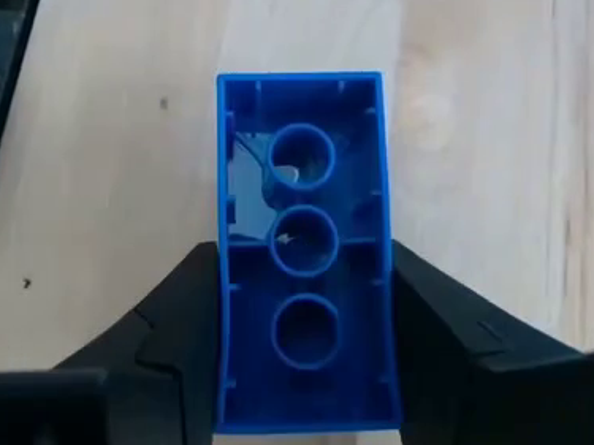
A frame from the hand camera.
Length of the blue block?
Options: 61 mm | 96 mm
61 mm
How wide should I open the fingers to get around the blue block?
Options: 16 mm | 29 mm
29 mm
